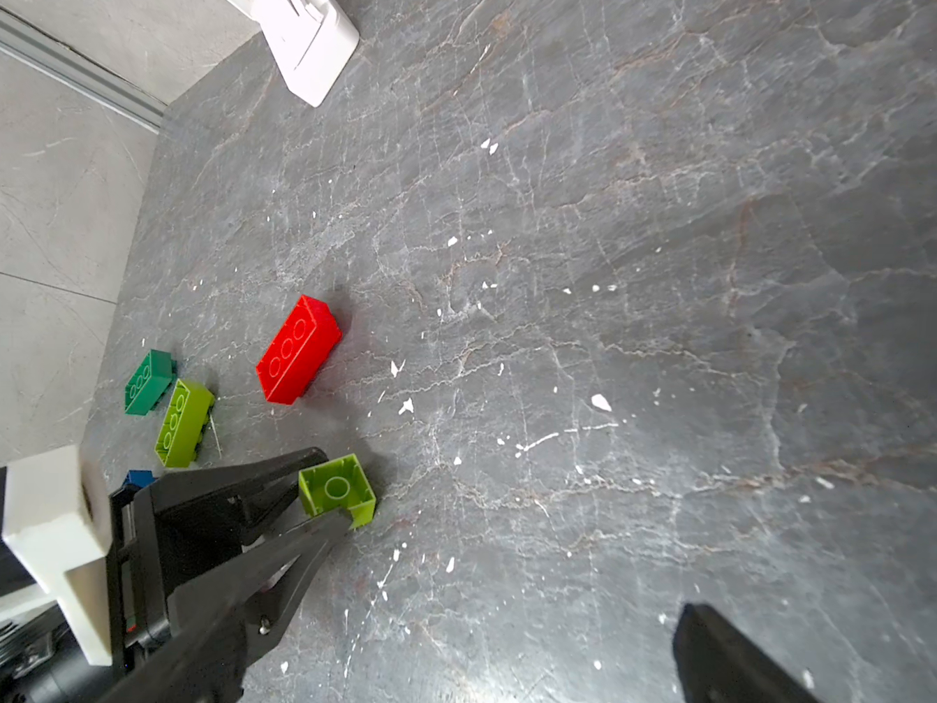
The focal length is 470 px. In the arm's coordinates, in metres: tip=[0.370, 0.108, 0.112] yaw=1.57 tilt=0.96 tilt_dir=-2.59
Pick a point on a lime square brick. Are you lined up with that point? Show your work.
Lime square brick: pixel (336, 486)
Going straight down, the gripper lands at: (639, 577)
Gap right in the picture ≈ -0.155 m
Gap up in the picture ≈ 0.034 m
Picture right, in the arm's axes = (cos(yaw), sin(yaw)) = (cos(1.57), sin(1.57)) = (0.001, 1.000)
Picture up, in the arm's axes = (-sin(yaw), cos(yaw)) = (-1.000, 0.001)
Move = gap right × picture right + gap up × picture up = -0.155 × (0.001, 1.000) + 0.034 × (-1.000, 0.001) = (-0.034, -0.155) m
New position = tip + move = (0.370, 0.108) + (-0.034, -0.155) = (0.336, -0.047) m
Length of the move = √((-0.034)² + (-0.155)²) = 0.159 m
Lined up (within 0.02 m)? 0.159 ≥ 0.02, so no
